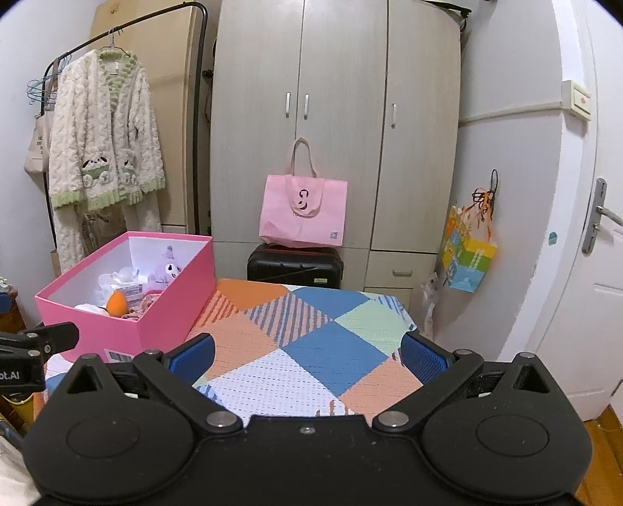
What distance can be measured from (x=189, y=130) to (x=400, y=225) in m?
1.050

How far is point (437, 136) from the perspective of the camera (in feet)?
3.387

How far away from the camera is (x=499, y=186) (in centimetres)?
77.1

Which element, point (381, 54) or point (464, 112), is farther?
point (464, 112)

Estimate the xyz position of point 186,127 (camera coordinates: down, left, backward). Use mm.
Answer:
(-647, 542, -1116)

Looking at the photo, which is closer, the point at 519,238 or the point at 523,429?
the point at 523,429

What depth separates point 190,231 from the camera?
133.6 centimetres

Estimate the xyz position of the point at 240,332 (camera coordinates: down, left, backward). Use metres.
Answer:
(0.099, 0.104, -0.442)

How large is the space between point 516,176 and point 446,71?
605 mm

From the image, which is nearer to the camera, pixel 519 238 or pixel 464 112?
pixel 519 238

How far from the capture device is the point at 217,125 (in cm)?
101.6

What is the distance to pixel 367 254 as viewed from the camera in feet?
4.115

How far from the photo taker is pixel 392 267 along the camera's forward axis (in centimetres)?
128.3

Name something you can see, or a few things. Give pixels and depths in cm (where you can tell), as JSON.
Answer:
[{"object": "white door", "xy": [584, 272]}, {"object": "black suitcase", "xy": [294, 266], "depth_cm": 103.0}, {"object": "wardrobe", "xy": [335, 116], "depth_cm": 101.0}, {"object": "box", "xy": [129, 331], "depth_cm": 27.2}, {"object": "pink tote bag", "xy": [304, 214], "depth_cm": 105.0}, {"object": "cloth", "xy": [312, 343], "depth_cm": 43.2}]

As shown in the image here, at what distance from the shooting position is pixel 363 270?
128.7 centimetres

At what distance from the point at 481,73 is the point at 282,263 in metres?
1.124

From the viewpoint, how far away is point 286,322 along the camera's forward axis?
0.476 m

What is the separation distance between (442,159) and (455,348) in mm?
783
